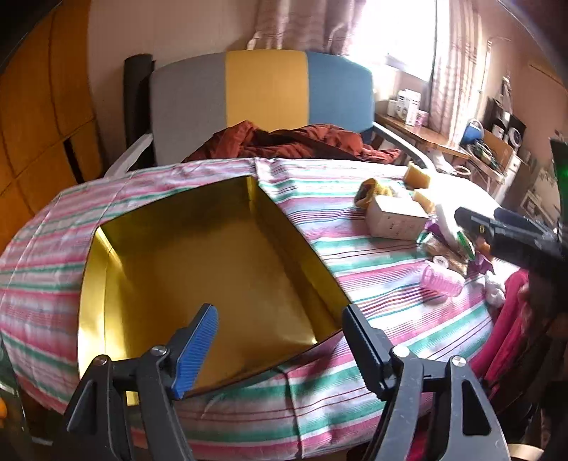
point-to-point distance the spot at pixel (306, 281)–the spot at pixel (224, 130) (centimeters): 57.0
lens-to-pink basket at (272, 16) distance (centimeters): no pink basket visible
depth of the gold-lined box at (213, 276) (centimeters): 26.8
